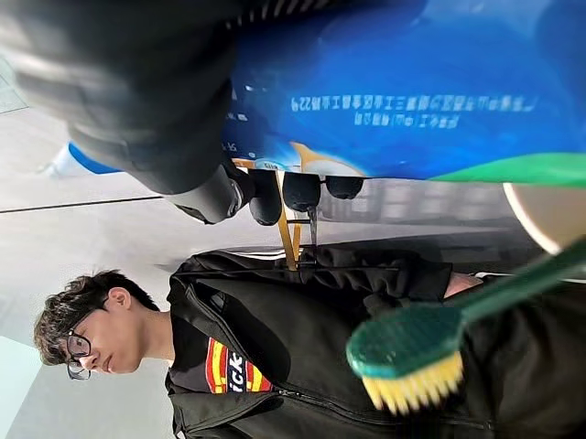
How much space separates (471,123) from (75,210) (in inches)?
26.79

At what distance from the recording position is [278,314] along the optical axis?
18.28 inches

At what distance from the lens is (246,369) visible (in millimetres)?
468

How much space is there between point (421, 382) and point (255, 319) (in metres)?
0.386

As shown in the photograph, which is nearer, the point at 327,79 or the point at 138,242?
the point at 327,79

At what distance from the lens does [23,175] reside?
0.517 m

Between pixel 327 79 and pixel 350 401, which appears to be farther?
pixel 350 401

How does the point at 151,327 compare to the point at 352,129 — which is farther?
the point at 151,327

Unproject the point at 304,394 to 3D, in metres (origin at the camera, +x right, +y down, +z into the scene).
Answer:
(0.036, 0.233, 0.420)

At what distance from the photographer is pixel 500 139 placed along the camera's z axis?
0.217 feet

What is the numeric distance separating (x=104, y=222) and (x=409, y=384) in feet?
2.090

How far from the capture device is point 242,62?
0.221 feet

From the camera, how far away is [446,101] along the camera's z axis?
63 millimetres

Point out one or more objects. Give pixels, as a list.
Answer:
- tube (412, 101)

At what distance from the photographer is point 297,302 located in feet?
1.546

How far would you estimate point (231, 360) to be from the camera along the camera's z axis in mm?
481

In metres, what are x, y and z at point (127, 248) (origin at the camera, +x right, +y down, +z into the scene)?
(-0.338, 0.031, 0.642)

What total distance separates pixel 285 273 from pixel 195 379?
257 mm
